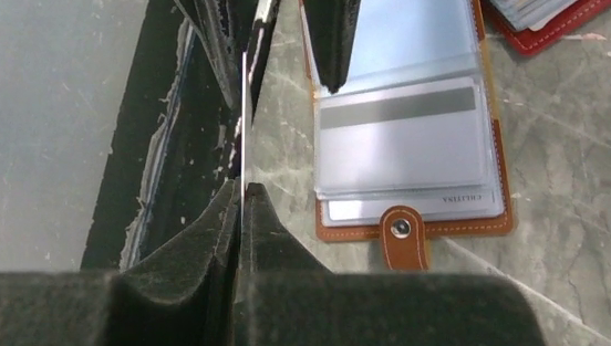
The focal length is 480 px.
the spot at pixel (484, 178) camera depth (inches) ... 9.6
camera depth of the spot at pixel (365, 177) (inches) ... 10.6
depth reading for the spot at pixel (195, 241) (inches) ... 3.8
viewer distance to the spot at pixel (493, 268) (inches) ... 9.8
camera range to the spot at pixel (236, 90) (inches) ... 6.2
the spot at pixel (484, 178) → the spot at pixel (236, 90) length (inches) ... 5.6
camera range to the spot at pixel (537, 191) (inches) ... 9.7
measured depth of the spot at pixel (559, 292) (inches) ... 9.3
